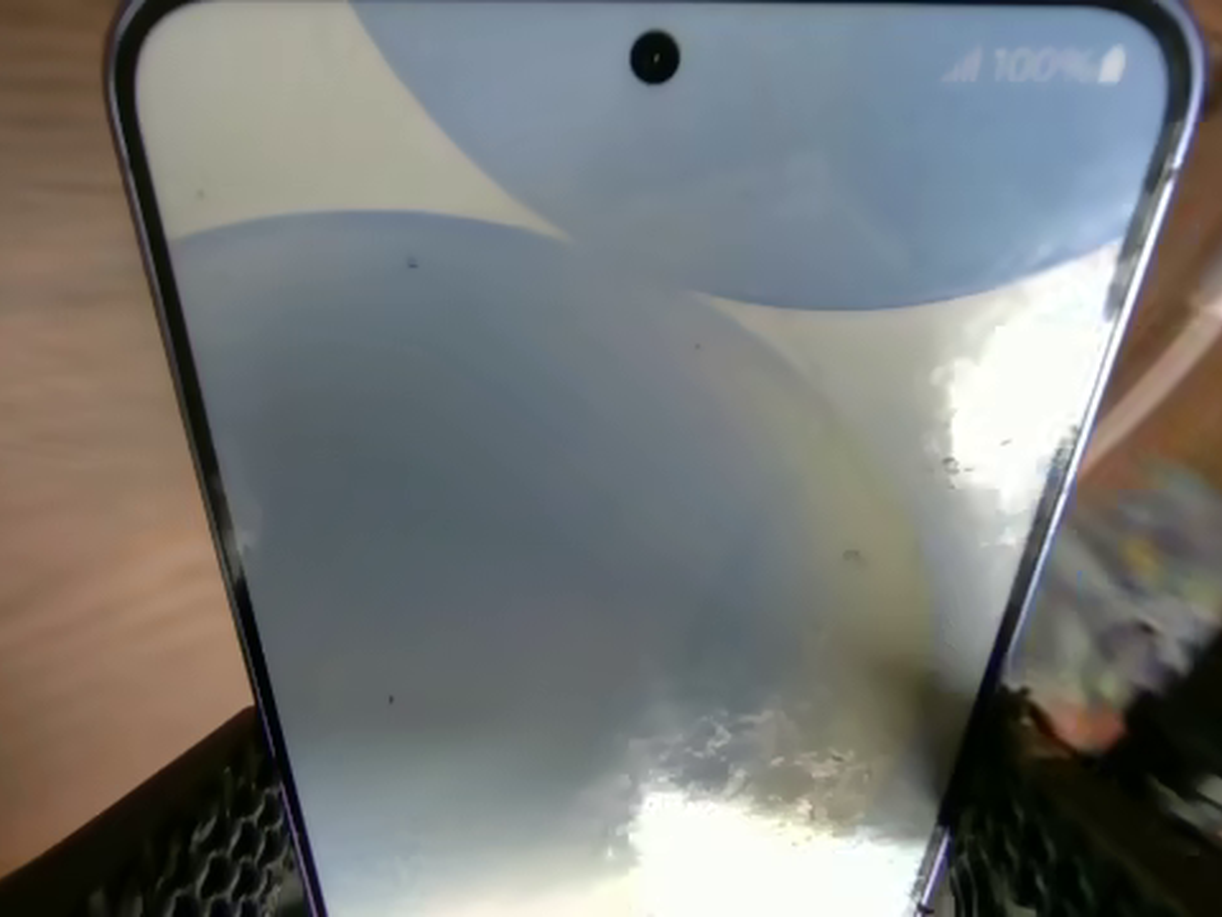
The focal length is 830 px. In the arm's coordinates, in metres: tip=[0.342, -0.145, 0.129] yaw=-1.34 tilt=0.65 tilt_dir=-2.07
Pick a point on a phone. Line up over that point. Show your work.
Phone: pixel (647, 278)
Where the gripper would land: (581, 752)
Offset right in the image ≈ 0.012 m
Offset up in the image ≈ 0.055 m
Image right, in the arm's axes = (cos(yaw), sin(yaw)) = (cos(-1.34), sin(-1.34)) = (0.229, -0.973)
Image up, in the arm's axes = (-sin(yaw), cos(yaw)) = (0.973, 0.229)
Move = offset right × image right + offset up × image up = 0.012 × (0.229, -0.973) + 0.055 × (0.973, 0.229) = (0.056, 0.001) m
Target = tip + move = (0.342, -0.145) + (0.056, 0.001) = (0.398, -0.144) m
Length of the move = √(0.056² + 0.001²) = 0.056 m
Lined up before the move (within 0.02 m)? 0.056 ≥ 0.02, so no
